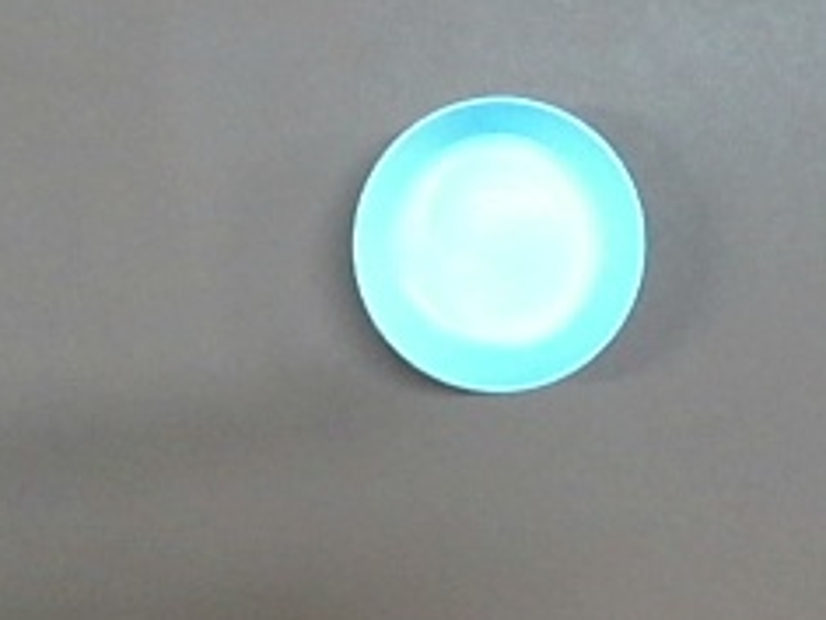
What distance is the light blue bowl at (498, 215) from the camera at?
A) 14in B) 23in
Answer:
B
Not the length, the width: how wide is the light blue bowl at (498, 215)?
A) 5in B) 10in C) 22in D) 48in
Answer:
A
